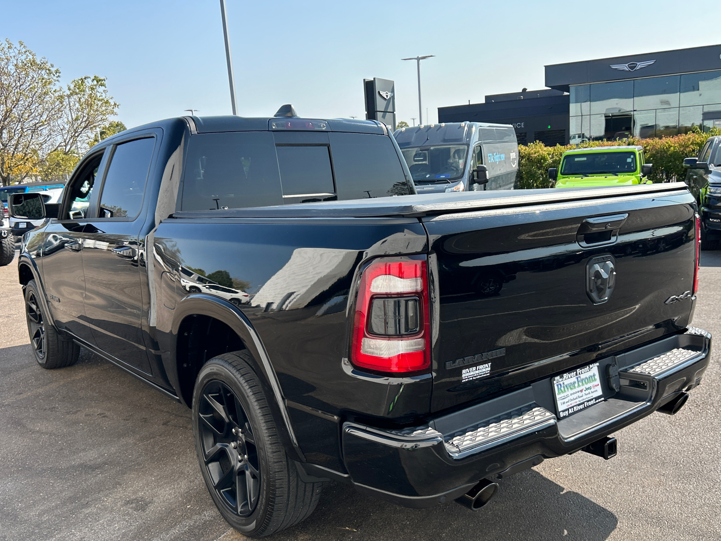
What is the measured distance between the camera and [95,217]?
4338mm

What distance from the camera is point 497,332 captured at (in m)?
2.26

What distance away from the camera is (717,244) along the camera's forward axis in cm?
1079

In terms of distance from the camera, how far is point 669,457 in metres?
3.46

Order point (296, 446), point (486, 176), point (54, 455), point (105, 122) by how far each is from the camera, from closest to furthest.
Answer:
point (296, 446)
point (54, 455)
point (486, 176)
point (105, 122)

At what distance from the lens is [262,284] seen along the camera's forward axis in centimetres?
256

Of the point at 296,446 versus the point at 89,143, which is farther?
the point at 89,143

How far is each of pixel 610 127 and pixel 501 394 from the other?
37949 millimetres

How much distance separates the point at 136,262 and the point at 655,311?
276 cm

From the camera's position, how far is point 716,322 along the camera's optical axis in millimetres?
6046

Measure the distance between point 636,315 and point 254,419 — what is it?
1.76 metres

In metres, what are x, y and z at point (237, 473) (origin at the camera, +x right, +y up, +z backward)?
(-0.58, -0.95, -2.93)

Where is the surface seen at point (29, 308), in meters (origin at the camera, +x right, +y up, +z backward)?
(-3.12, -0.36, -5.98)

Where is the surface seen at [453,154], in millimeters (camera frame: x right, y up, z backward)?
(1969, 2435, -13246)

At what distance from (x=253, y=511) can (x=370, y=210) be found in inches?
58.9

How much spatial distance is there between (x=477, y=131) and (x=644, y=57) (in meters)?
26.0

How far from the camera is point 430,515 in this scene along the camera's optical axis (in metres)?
3.02

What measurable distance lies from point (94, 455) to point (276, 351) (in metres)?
2.08

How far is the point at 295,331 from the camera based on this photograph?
2.38 metres

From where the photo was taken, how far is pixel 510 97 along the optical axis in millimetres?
53764

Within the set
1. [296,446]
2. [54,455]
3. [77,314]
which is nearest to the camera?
[296,446]

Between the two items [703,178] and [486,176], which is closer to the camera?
[703,178]

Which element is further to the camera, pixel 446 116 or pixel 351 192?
pixel 446 116
